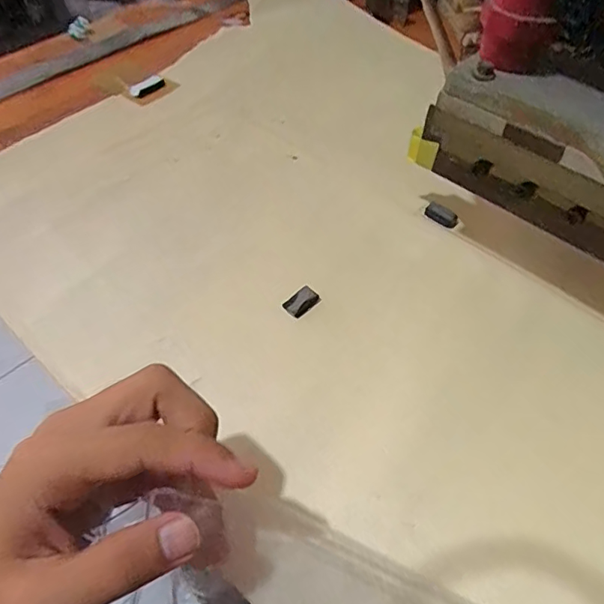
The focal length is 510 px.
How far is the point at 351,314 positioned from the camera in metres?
0.336

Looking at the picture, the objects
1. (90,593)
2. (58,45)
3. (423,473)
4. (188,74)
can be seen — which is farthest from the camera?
(58,45)

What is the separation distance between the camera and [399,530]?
0.829ft

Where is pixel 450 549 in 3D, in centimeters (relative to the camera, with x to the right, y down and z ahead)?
(7.1, 11.9, 24.6)

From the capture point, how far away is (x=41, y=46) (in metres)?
0.572

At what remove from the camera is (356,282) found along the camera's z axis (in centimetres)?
34.9

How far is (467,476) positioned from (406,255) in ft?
0.534

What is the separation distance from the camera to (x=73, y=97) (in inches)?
21.22

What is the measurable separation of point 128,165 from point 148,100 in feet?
0.382

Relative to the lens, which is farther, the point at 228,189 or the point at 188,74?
the point at 188,74

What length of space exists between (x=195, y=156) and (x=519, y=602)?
1.237 feet

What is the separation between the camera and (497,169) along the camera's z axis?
300 millimetres

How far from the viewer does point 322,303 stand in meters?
0.343

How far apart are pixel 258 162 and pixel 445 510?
0.303 m

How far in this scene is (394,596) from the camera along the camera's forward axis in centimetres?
23.7

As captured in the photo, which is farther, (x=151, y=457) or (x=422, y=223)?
(x=422, y=223)

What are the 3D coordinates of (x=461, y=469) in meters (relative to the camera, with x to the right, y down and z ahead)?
(0.083, 0.087, 0.267)

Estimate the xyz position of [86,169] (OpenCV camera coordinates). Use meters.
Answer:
(-0.181, -0.111, 0.432)

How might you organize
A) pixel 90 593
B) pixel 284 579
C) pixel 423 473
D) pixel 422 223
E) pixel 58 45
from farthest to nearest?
pixel 58 45 → pixel 422 223 → pixel 423 473 → pixel 284 579 → pixel 90 593

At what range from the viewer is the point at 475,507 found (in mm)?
255

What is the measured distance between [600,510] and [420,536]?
92 mm

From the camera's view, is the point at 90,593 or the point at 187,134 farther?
the point at 187,134

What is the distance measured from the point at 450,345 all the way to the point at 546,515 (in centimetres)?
10.5
